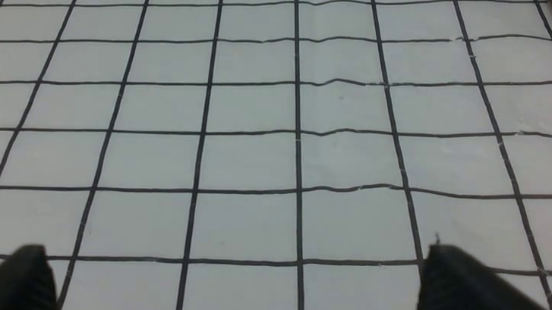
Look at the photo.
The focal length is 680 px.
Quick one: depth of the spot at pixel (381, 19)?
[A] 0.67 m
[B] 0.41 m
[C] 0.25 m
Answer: B
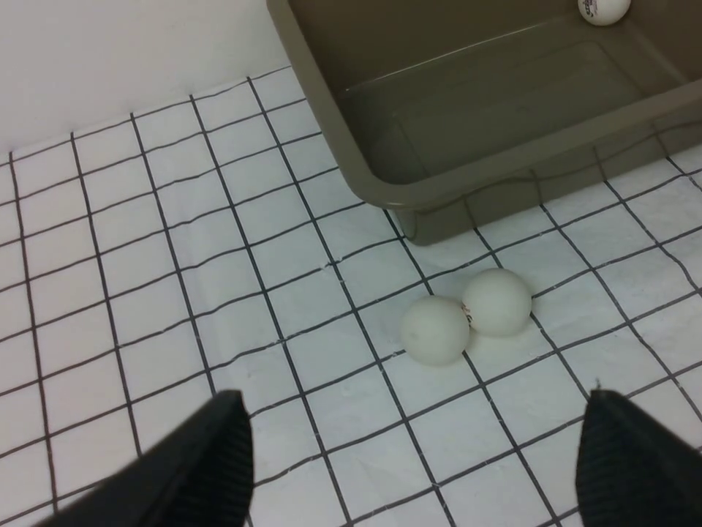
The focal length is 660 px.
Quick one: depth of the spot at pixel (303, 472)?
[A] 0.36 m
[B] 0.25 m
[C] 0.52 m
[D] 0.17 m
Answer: A
